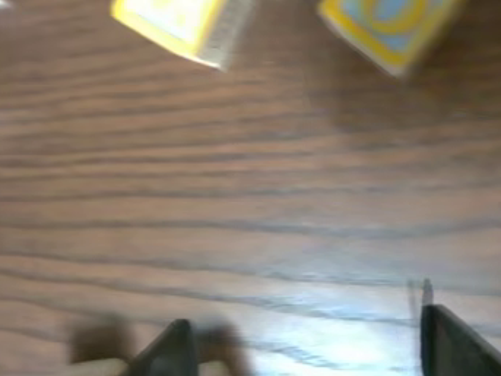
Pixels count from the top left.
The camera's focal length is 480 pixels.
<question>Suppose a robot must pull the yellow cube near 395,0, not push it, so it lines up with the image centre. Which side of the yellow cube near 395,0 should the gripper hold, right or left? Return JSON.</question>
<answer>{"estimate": "left"}</answer>
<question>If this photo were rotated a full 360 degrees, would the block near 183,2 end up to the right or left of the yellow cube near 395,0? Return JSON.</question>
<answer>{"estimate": "left"}</answer>
